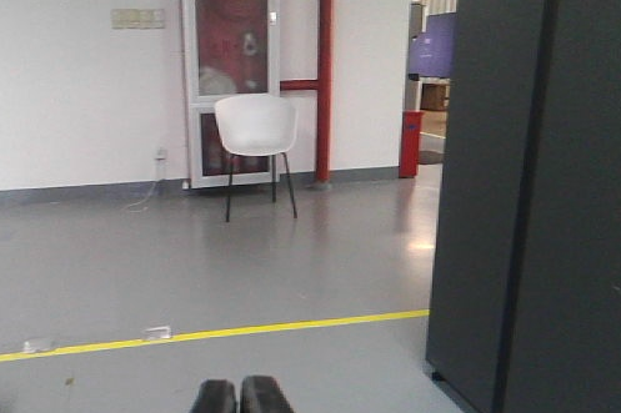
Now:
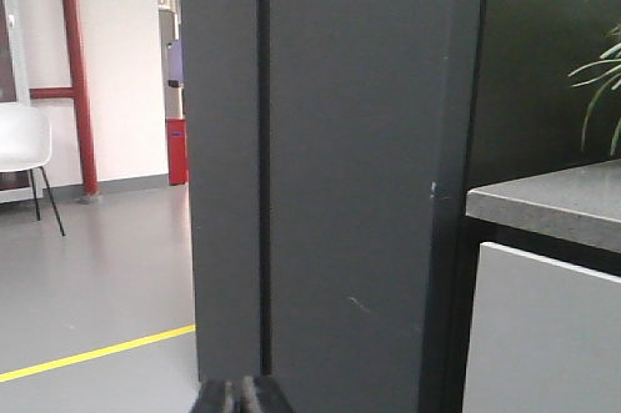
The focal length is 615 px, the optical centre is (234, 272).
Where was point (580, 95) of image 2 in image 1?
out of view
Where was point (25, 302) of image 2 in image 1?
[262, 272]
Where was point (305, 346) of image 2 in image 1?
[548, 335]
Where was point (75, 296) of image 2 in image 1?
[306, 272]
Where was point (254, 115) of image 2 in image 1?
[522, 107]
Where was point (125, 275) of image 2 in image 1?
[352, 258]
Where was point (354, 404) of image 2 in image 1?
[596, 396]
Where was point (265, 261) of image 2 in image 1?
[514, 249]
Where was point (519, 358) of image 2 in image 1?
out of view
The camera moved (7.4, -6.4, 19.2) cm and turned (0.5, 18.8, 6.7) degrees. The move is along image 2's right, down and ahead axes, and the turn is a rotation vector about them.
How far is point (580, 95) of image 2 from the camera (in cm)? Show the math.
Match in image 1: out of view, so can't triangulate
Depth ~ 107.8 cm
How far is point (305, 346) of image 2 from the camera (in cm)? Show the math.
Match in image 1: (548, 335)
Lens distortion: small
Without the rotation = (548, 335) rotated by (-0.5, -18.8, -6.7) degrees = (328, 312)
Parallax in y = 312 - 346 = -34 px
Pixels from centre = 312 - 272 = 40 px
Depth = (focal length * move down - pixels from centre * move ahead) / parallax = (615 * (-6.4) - 40 * 19.2) / (-34) = (-3936 - 768) / (-34) = -4704 / (-34) = 138.4 cm
